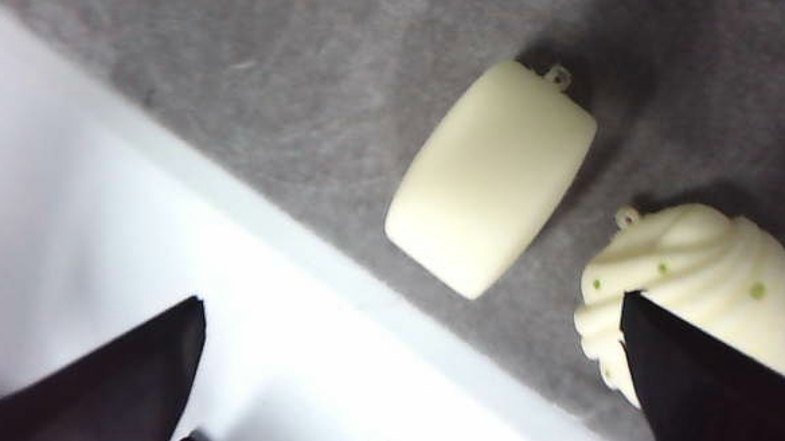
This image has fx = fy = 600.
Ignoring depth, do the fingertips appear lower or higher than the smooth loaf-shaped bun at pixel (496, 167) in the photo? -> In the photo, the fingertips appear lower than the smooth loaf-shaped bun at pixel (496, 167).
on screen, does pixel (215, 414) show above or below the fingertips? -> In the picture, pixel (215, 414) is below the fingertips.
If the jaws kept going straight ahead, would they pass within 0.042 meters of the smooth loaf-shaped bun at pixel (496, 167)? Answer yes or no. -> Yes.
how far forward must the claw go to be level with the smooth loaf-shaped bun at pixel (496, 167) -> Something like 4 centimeters.
